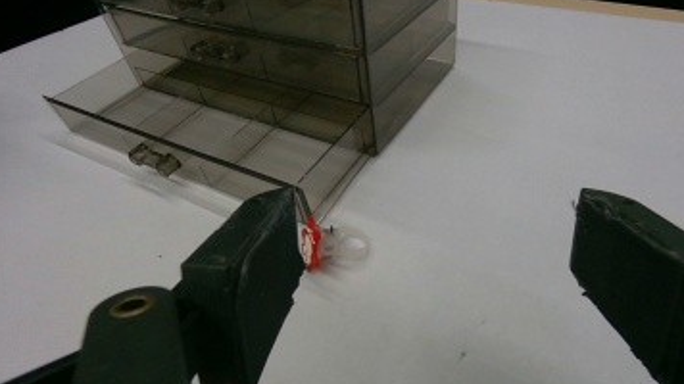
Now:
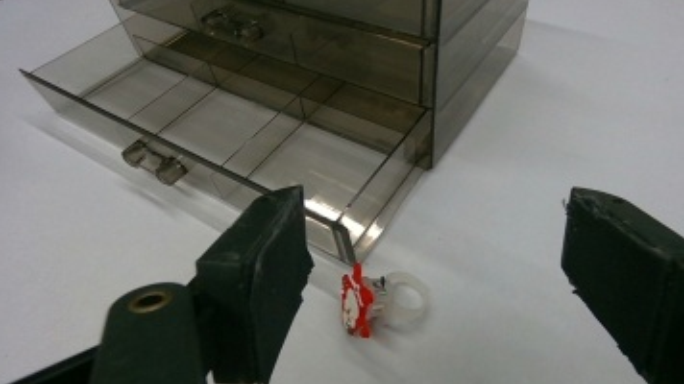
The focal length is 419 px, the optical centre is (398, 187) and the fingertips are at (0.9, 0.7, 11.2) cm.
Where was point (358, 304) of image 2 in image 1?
[311, 243]
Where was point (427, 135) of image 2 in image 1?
[370, 128]
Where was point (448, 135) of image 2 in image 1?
[391, 128]
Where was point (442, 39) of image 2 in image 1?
[369, 51]
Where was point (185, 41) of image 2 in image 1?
[179, 70]
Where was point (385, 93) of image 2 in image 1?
[335, 95]
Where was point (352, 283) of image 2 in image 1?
[307, 229]
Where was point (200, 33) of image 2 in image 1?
[190, 61]
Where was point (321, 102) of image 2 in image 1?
[288, 109]
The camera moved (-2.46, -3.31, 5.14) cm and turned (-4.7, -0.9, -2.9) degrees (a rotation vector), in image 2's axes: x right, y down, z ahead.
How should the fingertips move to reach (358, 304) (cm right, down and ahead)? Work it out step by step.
Same point in image 1: (311, 243)
Lens distortion: small
Corrected for the turn = (311, 243) rotated by (4.7, 0.9, 2.9) degrees = (317, 204)
Disparity in y = 204 − 304 = -100 px
Pixels from centre = 204 − 187 = 17 px
Depth = (focal length × move down − pixels from centre × move ahead) ÷ disparity = (419 × (-3.31) − 17 × 5.14) ÷ (-100) = (-1386.89 − 87.38) ÷ (-100) = -1474.27 ÷ (-100) = 14.7 cm
Right of the camera = (x − centre x) × depth ÷ focal length = (358 − 398) × 14.7 ÷ 419 = -1.4 cm
Down from the camera = (y − centre y) × depth ÷ focal length = (304 − 187) × 14.7 ÷ 419 = 4.1 cm
Offset = (right, down, depth) − fingertips = (-1.4, 4.1, 14.7) − (0.9, 0.7, 11.2) = (-2.3, 3.4, 3.5) cm
Between the fingers? no
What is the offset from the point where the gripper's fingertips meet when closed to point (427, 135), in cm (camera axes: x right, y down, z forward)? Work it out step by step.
Same point in image 1: (370, 128)
Lens distortion: small
Corrected for the turn = (370, 128) rotated by (4.7, 0.9, 2.9) degrees = (380, 91)
Disparity in x = 380 − 427 = -47 px
Pixels from centre = 380 − 398 = -18 px
Depth = (focal length × move right − pixels from centre × move ahead) ÷ disparity = (419 × (-2.46) − (-18) × 5.14) ÷ (-47) = (-1030.74 − (-92.52)) ÷ (-47) = -938.22 ÷ (-47) = 20.0 cm
Right of the camera = (x − centre x) × depth ÷ focal length = (427 − 398) × 20.0 ÷ 419 = 1.4 cm
Down from the camera = (y − centre y) × depth ÷ focal length = (135 − 187) × 20.0 ÷ 419 = -2.5 cm
Offset = (right, down, depth) − fingertips = (1.4, -2.5, 20.0) − (0.9, 0.7, 11.2) = (0.5, -3.2, 8.8) cm
Between the fingers? no
